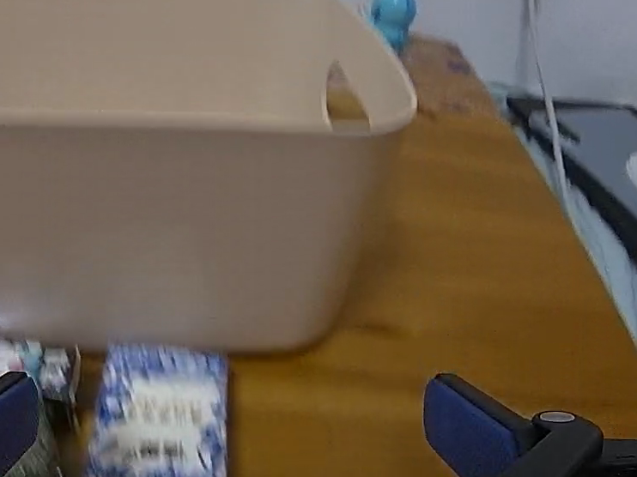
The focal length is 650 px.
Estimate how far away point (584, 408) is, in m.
0.27
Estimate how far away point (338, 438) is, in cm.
24.5
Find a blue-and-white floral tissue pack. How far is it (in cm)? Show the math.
Pixel: (155, 455)
Endpoints: (94, 423), (225, 437)
Span in the image = sqrt((225 - 94)^2 + (437 - 423)^2) = 132 px
Real span ≈ 4.5 cm
Depth = focal length * real span / span in the image = 650 * 4.5 / 132 = 22.2 cm
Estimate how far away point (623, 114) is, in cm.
66.7
